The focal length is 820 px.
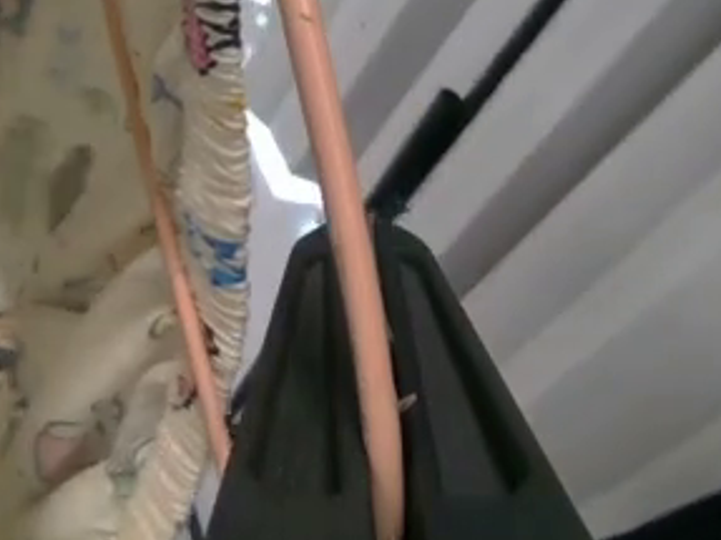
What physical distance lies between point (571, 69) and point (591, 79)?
4.1 cm

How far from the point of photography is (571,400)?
1.167m

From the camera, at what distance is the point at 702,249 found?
1008 mm

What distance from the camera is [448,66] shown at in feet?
4.312

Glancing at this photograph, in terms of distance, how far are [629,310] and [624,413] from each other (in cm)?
13.5

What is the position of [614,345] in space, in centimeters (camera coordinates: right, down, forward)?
(33.7, 10.0, 112.1)

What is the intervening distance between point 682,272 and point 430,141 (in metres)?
0.395

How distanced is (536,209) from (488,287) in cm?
16.7

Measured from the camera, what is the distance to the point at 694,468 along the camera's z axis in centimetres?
104.6

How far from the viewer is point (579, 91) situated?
3.697ft

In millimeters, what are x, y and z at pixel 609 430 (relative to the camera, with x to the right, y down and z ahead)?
(330, 214, 1119)

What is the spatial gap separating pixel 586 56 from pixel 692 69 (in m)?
0.165

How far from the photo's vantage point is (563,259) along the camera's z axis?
120.2 centimetres

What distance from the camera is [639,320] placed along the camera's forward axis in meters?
1.092

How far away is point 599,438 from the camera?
1131 mm

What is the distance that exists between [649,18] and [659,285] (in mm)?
331

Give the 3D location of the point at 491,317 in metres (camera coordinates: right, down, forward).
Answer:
(0.209, 0.077, 1.343)

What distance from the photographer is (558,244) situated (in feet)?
3.946
